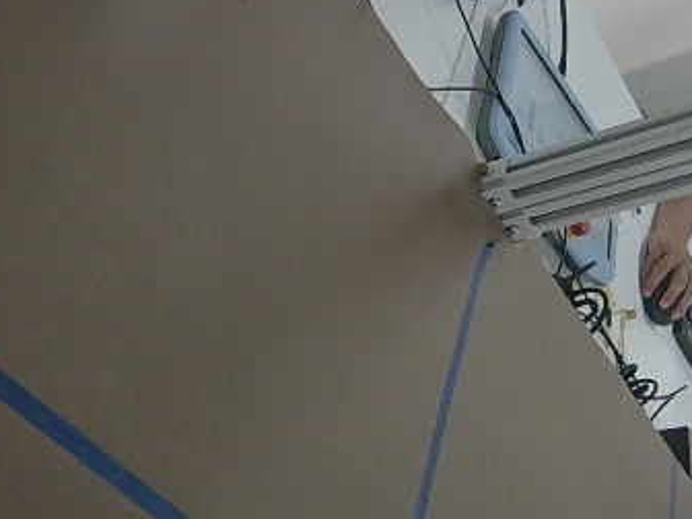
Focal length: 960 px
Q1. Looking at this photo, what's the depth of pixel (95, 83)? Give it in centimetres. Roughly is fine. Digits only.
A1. 47

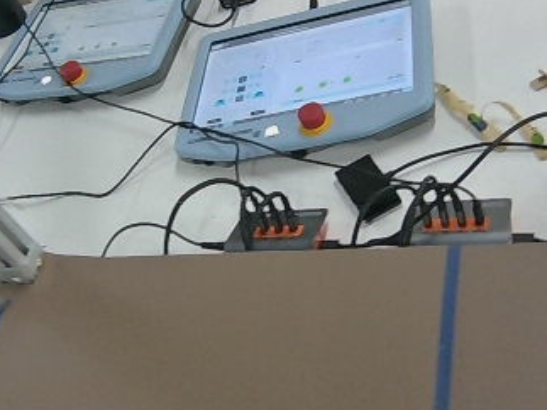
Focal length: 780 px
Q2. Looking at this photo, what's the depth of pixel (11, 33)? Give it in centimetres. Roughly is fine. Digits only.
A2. 125

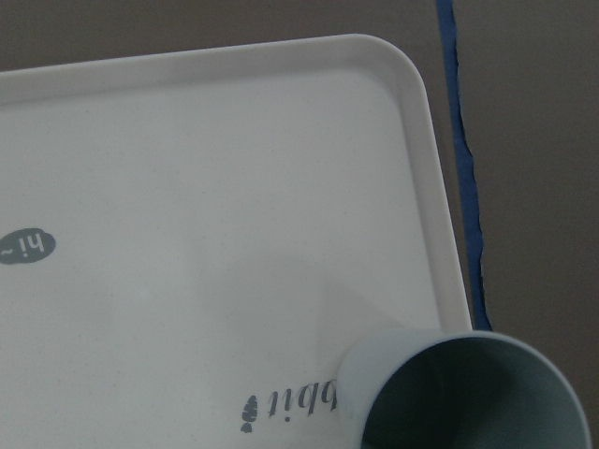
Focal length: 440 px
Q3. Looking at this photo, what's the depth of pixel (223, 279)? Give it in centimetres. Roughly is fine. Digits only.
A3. 21

